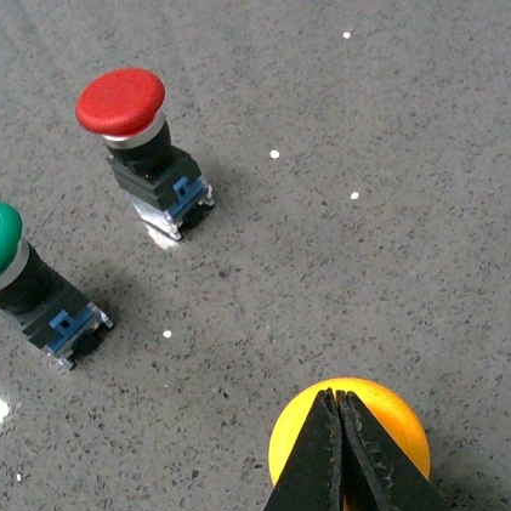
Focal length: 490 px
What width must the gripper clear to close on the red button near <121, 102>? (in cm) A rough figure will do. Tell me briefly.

4 centimeters, roughly.

